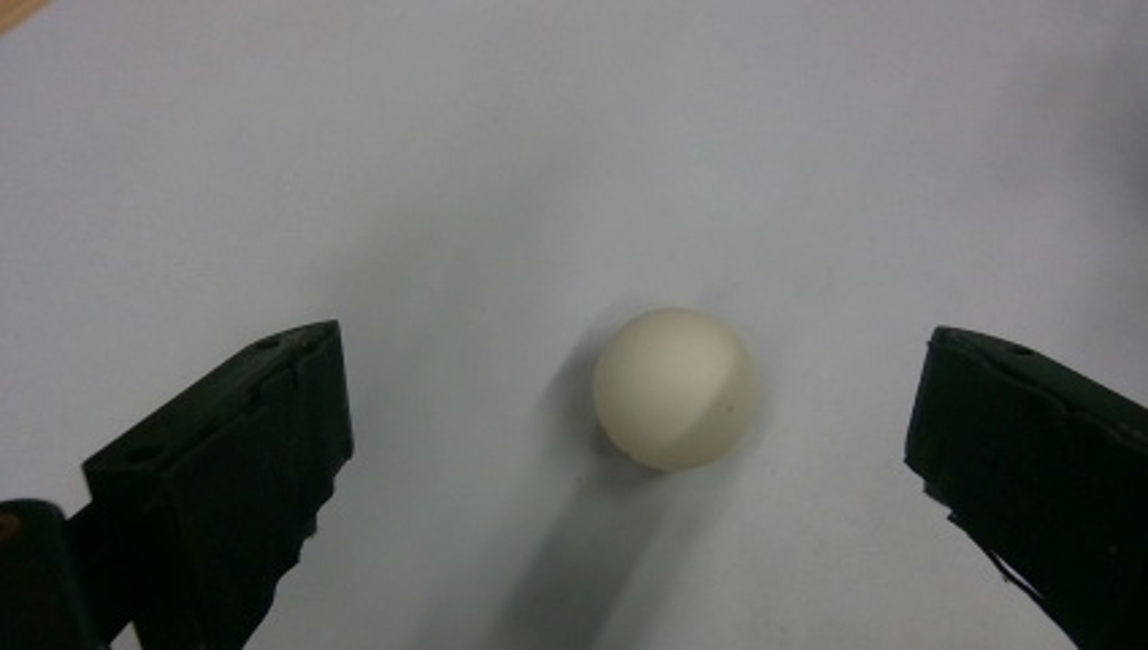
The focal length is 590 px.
the small cream ball measured width: 4 centimetres
viewer distance to the small cream ball: 13 centimetres
